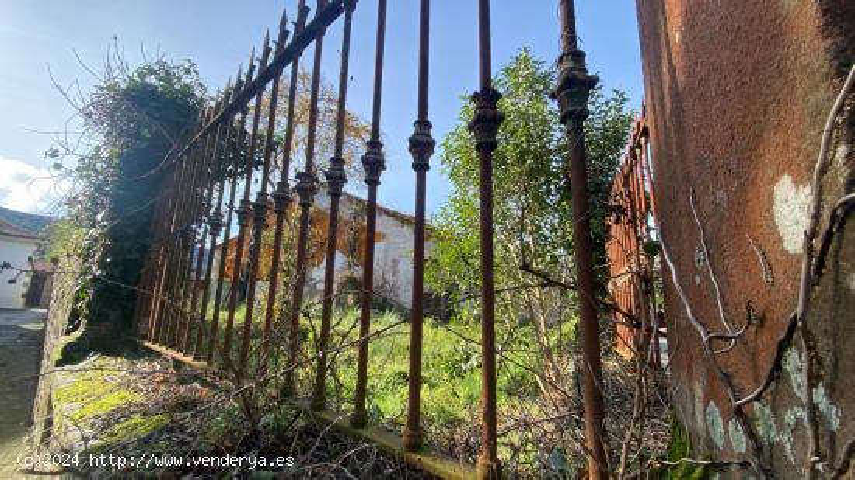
(1) What distance separates the rusted metal post near (261, 204) from the camera?
[a] 6.38 m
[b] 3.03 m
[c] 4.40 m
Solution: b
(2) What's the depth of the vertical iron bar near (277, 194) in this frame?
[a] 4.82 m
[b] 8.17 m
[c] 13.85 m
[d] 2.84 m
Solution: d
(3) Tell me the distance from the viewpoint to the rusty iron fence near (635, 250).
[a] 0.41 m
[b] 1.65 m
[c] 0.83 m
[d] 3.30 m
Solution: d
(4) Work out how far the vertical iron bar near (277, 194) is from the rusty iron fence near (635, 250).
[a] 0.32 m
[b] 1.08 m
[c] 2.01 m
[d] 0.59 m
Solution: c
